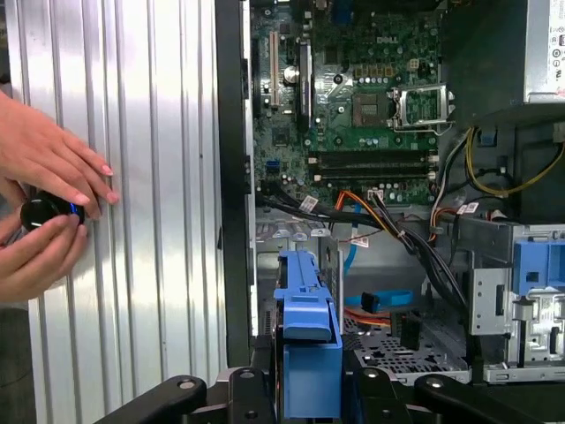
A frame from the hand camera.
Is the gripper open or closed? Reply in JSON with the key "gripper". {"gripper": "closed"}
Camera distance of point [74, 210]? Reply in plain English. Measured from the camera, point [74, 210] is 0.420 m away.
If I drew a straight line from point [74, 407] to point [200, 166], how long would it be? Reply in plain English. Measured in 3D, the distance from point [74, 407] to point [200, 166] is 0.376 m.
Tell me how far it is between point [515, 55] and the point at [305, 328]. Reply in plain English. distance from point [515, 55] to the point at [305, 328] is roughly 0.325 m
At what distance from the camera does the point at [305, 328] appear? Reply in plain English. The range from the camera to the point at [305, 328] is 0.122 m.
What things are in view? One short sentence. In view are a motherboard, cables, a power supply, metal brackets, a ridged metal surface, two hands, a small black object and a blue gripper.
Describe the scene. An open desktop computer lies with its green motherboard, cables and metal brackets exposed. To the left, a person's hands hold a small black object over a ridged silvery surface. A blue and black gripper reaches in from the bottom edge.
